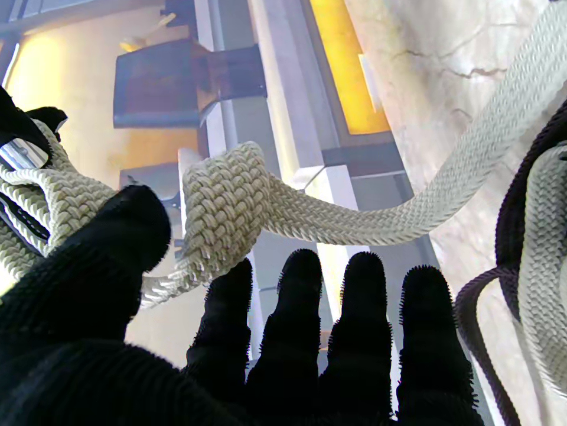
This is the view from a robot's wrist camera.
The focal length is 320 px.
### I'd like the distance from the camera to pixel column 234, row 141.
0.501 metres.

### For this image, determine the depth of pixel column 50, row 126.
0.197 metres.

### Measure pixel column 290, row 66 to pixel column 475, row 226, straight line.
0.394 metres.

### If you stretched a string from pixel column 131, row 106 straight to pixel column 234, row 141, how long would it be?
0.187 metres.

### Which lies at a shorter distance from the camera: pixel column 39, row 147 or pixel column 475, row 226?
Pixel column 39, row 147.

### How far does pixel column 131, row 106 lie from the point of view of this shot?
0.528 metres.

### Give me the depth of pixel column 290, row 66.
0.558 metres.

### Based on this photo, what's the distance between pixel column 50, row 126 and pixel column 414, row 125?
0.393 metres.

